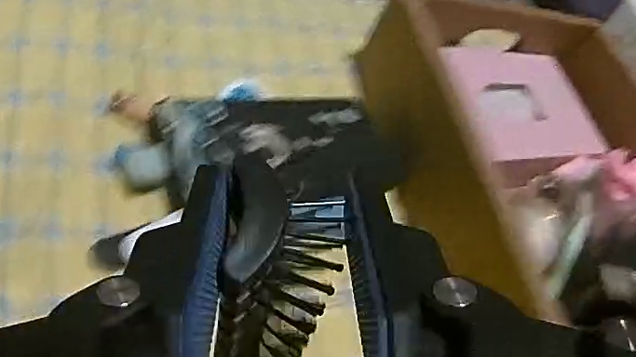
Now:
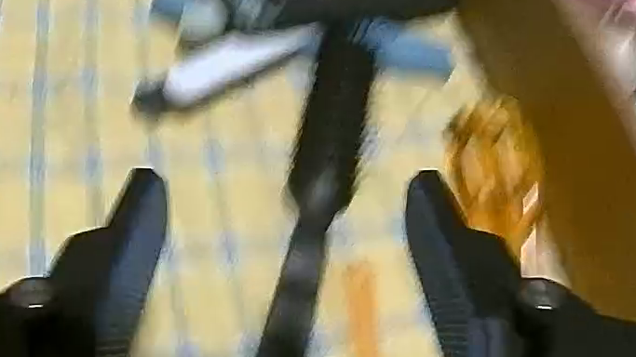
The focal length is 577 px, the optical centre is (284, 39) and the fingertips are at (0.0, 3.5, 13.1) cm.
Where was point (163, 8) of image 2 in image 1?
[122, 163]
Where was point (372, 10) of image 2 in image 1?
[318, 185]
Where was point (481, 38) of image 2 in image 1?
[416, 203]
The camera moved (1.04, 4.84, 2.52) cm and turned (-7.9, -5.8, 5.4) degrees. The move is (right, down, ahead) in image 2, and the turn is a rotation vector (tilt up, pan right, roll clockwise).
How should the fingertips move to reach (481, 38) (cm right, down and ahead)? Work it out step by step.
Same point in image 1: (416, 203)
Lens distortion: too large to triangulate
Depth by eye ~ 33.7 cm
Right of the camera ~ 12.0 cm
Down from the camera ~ -0.1 cm
From the fingertips = (right, down, depth) - fingertips = (12.0, -0.1, 33.7) - (0.0, 3.5, 13.1) = (12.0, -3.6, 20.6) cm
Would closing now pinch that exact spot? no
